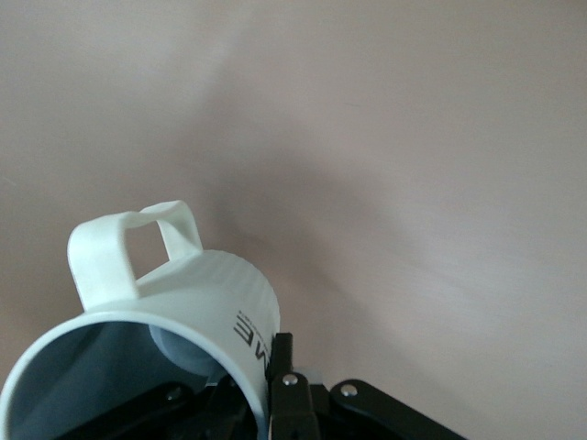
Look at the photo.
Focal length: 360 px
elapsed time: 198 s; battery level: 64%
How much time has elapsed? 198 seconds have elapsed.
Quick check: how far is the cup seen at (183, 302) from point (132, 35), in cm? 26.9 cm.
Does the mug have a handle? Yes, it has a handle.
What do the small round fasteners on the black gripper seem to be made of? They seem to be made of metal.
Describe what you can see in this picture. A white mug with dark lettering lies tilted with its open rim toward the camera, gripped by black gripper fingers against a plain pale surface.
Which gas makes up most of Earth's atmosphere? Nitrogen
